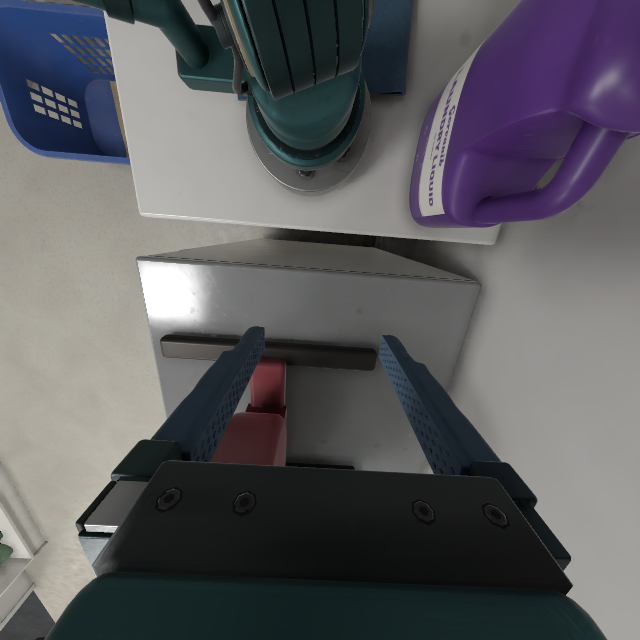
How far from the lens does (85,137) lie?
3.261 feet

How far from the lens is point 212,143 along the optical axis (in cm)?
32.4

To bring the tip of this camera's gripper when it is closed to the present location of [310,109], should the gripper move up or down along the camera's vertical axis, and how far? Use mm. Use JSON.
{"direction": "up", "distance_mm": 179}

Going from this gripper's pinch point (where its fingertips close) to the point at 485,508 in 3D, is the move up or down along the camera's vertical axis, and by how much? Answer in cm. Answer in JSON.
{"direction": "down", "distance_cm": 2.5}

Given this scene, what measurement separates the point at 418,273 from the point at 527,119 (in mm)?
296

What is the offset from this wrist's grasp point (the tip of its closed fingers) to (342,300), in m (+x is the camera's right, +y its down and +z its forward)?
(0.036, -0.048, 0.236)

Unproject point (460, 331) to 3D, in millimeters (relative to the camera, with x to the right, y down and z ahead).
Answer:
(251, 21, 423)

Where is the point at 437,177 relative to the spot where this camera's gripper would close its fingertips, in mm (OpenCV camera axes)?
(125, -169, 89)

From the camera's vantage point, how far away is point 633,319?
20.7 cm

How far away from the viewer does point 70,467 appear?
5.702 feet

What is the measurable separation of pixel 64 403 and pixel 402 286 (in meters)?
2.200

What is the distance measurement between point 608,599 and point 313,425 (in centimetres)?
39.7

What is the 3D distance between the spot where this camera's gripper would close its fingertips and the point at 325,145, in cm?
20.6

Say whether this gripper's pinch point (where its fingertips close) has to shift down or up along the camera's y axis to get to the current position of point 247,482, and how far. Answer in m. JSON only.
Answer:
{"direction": "down", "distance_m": 0.021}

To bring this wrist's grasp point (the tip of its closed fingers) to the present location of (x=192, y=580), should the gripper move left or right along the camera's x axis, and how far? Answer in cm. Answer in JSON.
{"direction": "left", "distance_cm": 2.2}

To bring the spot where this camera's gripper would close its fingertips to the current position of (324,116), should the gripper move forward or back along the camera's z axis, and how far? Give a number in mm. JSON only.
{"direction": "forward", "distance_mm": 23}

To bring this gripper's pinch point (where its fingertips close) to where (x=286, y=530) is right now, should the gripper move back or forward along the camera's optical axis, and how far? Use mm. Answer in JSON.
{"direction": "back", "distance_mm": 123}

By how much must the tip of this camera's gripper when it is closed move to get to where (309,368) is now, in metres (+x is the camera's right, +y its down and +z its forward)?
(-0.022, 0.077, 0.283)

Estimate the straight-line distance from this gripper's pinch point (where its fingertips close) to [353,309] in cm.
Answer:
25.0

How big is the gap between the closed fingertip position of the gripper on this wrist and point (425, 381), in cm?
7.4
